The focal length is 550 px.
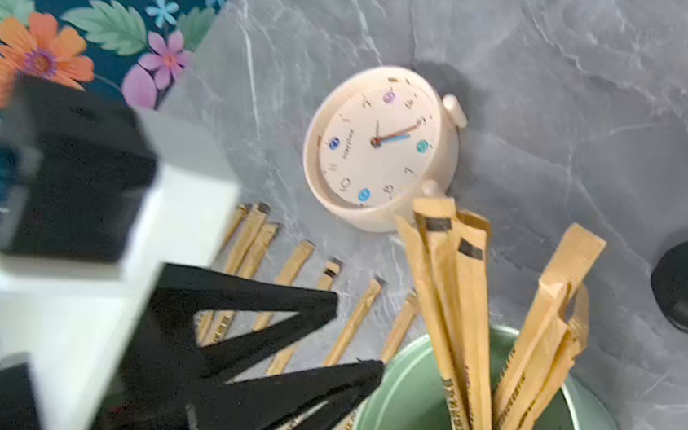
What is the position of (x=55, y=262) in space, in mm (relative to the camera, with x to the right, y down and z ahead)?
(-62, 11, 145)

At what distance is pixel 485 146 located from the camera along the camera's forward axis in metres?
0.44

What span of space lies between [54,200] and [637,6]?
1.422 feet

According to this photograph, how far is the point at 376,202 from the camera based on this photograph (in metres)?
0.44

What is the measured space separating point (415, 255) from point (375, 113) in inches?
11.28

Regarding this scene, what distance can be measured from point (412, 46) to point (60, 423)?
0.42 meters

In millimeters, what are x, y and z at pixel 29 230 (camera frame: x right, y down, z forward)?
(-65, 4, 141)

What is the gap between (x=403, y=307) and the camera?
0.42m

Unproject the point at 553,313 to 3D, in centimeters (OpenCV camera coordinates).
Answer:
(7.1, 3.1, 17.3)

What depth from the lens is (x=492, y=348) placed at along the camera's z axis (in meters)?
0.22

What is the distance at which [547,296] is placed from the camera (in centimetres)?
17.4

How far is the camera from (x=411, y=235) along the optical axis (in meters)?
0.20

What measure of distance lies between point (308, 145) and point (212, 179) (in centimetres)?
33.4

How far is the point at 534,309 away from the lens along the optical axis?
0.18 metres

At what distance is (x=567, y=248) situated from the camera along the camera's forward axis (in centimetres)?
17.1

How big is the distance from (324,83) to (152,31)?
26.1cm

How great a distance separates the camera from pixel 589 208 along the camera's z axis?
0.37 meters

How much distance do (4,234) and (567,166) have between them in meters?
0.35
